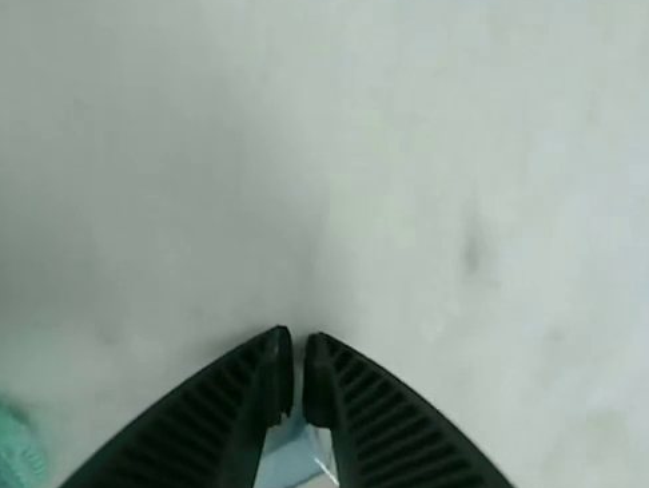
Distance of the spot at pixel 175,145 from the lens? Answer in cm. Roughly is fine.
Roughly 13 cm.

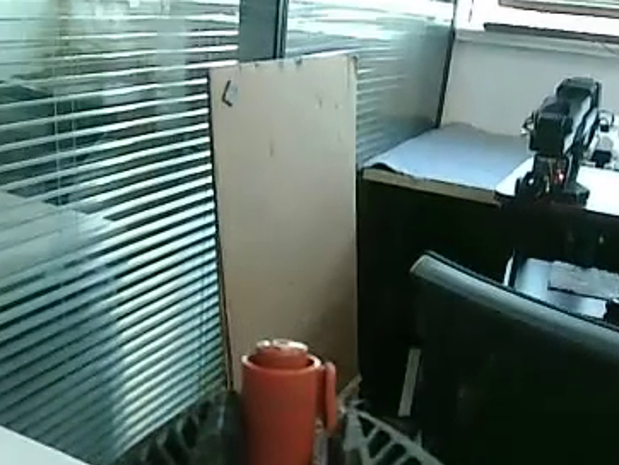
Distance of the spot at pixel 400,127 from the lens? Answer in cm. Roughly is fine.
Roughly 172 cm.

